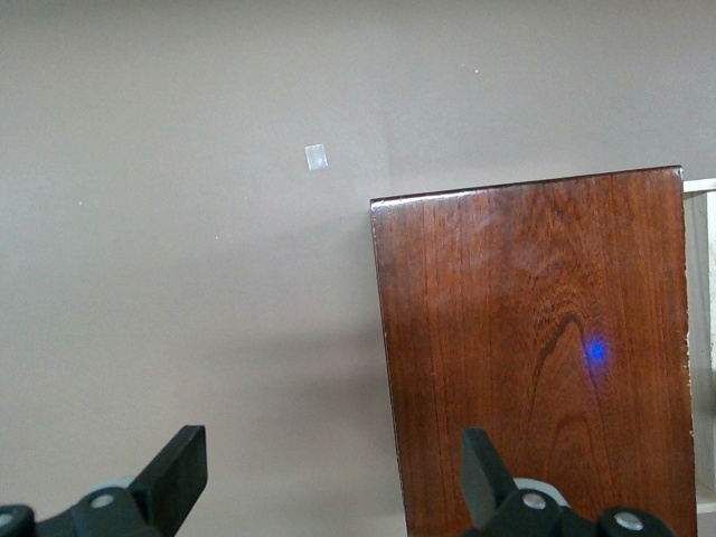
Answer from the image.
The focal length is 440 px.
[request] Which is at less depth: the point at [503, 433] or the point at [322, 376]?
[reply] point at [503, 433]
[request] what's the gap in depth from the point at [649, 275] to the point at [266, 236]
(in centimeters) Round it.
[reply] 21
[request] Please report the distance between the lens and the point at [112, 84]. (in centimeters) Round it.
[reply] 55
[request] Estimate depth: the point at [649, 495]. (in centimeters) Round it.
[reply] 38
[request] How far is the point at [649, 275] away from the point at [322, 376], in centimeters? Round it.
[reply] 40
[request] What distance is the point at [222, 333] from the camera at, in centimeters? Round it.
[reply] 58
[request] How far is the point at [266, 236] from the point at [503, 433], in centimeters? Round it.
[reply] 37
